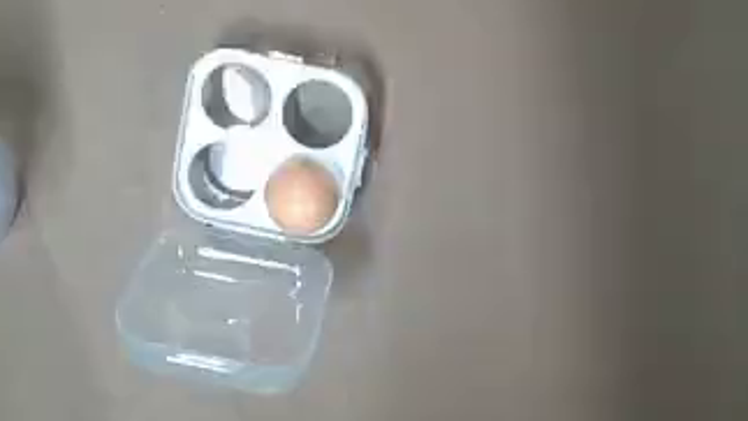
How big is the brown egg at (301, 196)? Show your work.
Physical size ≈ 4.1 cm
Edges: (276, 222), (328, 170)
Size in pixels = sqrt((328 - 276)^2 + (222 - 170)^2) = 74 px
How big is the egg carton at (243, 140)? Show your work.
Physical size ≈ 10.9 cm
Edges: (178, 129), (363, 160)
Size in pixels = sqrt((363 - 178)^2 + (160 - 129)^2) = 188 px
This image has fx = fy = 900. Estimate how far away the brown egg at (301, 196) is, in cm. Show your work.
Distance from the camera = focal length * physical size / size in pixels = 900 * 4.1 / 74 = 49.9 cm
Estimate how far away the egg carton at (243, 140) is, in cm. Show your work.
Distance from the camera = focal length * physical size / size in pixels = 900 * 10.9 / 188 = 52.2 cm
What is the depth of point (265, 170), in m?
0.519
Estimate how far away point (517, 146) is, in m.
0.537
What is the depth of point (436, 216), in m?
0.549
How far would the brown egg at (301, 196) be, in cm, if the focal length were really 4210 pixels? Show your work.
Distance from the camera = focal length * physical size / size in pixels = 4210 * 4.1 / 74 = 233.3 cm
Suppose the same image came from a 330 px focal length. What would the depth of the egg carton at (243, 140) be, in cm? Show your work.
Distance from the camera = focal length * physical size / size in pixels = 330 * 10.9 / 188 = 19.1 cm
